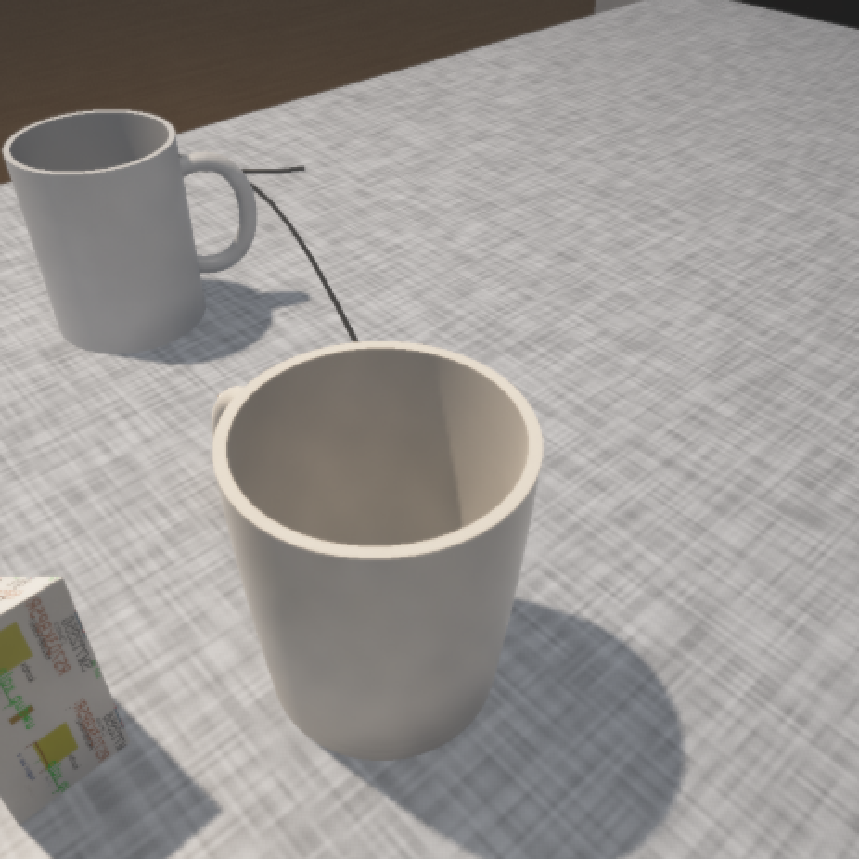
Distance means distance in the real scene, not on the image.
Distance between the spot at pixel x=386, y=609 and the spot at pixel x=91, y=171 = 0.28 meters
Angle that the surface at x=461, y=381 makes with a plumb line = 1 degree
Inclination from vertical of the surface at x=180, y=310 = 0 degrees
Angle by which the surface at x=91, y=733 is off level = 90 degrees
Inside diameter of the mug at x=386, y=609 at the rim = 0.09 meters
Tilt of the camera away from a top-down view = 50 degrees
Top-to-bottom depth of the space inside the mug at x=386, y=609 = 0.10 meters
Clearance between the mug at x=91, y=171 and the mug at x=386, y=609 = 0.16 meters
